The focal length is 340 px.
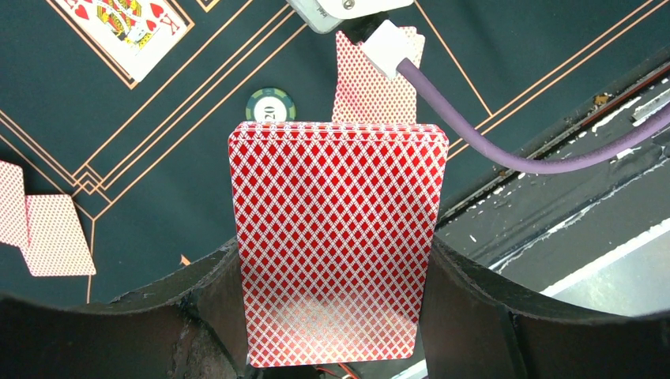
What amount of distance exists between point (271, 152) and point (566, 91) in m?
0.281

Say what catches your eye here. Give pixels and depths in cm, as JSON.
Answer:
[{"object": "king", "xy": [127, 27], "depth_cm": 26.8}]

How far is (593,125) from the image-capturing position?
0.286 metres

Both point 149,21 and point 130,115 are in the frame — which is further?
point 130,115

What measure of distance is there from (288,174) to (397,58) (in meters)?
0.090

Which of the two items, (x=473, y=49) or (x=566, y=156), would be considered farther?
(x=566, y=156)

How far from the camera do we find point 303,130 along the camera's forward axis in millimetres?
95

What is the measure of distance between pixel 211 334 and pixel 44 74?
32.2 cm

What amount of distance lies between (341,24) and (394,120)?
0.134 metres

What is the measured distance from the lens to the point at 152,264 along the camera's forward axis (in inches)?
13.23

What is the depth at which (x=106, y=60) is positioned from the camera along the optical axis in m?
0.276

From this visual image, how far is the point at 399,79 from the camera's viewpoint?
27.5 centimetres

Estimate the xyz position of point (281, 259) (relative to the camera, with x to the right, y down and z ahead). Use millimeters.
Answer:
(-19, 21, 109)

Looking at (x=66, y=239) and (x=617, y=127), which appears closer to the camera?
(x=617, y=127)

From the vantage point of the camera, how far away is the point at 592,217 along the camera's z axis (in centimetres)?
30.9

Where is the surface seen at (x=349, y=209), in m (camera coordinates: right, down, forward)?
(0.003, 0.005, 0.104)

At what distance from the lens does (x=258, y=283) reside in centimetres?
11.2

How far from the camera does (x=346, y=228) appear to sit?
106 millimetres
